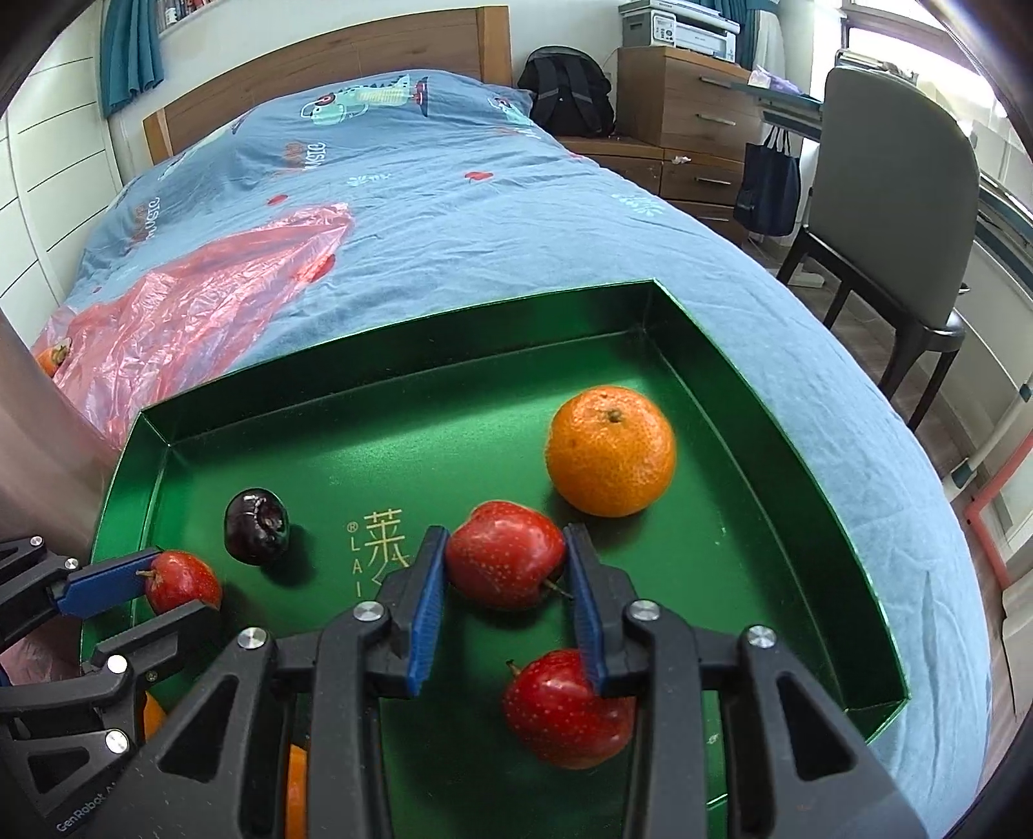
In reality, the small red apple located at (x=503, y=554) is 1.1in wide.
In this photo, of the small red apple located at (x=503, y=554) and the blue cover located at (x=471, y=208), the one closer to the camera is the small red apple.
